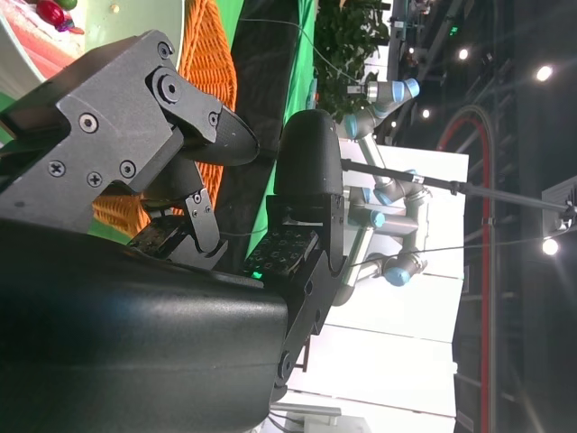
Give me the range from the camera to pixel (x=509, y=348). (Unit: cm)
372.8

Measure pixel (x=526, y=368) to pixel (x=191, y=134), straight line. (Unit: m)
4.180

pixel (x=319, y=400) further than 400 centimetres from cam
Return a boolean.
false

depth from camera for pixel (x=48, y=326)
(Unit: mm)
64

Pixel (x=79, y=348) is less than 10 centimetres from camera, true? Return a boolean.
true

